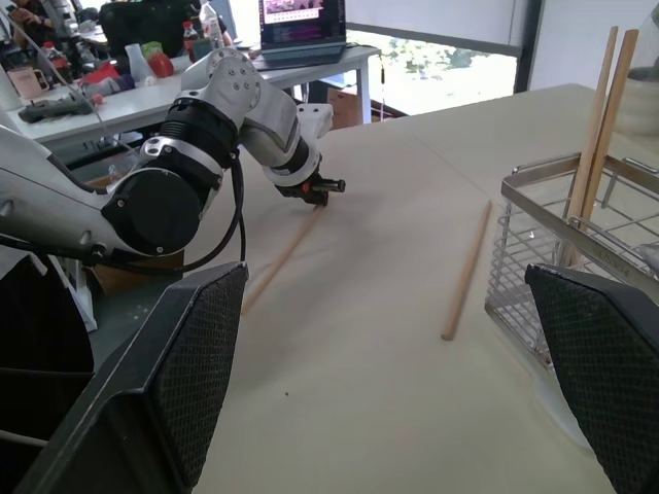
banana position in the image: Not in frame.
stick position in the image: (280, 262)
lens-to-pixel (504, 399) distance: 294mm.
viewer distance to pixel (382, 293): 394mm.
